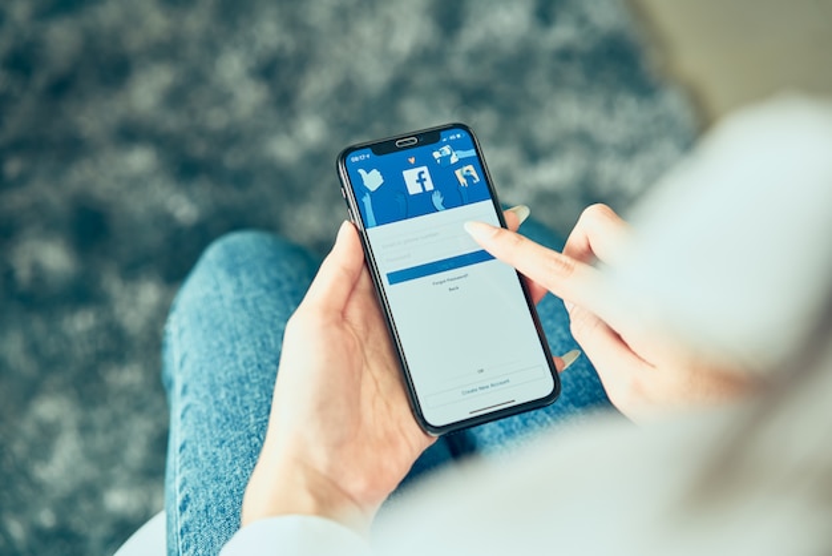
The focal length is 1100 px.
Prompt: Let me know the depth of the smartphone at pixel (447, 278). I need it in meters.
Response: 0.511m

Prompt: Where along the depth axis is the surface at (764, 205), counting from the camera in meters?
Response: 0.302m

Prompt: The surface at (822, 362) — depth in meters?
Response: 0.289m

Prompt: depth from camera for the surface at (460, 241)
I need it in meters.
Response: 0.515m

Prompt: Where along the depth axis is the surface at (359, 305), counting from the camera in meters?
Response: 0.503m

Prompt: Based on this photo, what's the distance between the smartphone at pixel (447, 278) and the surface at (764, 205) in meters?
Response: 0.225m

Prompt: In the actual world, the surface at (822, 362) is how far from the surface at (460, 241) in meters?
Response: 0.245m

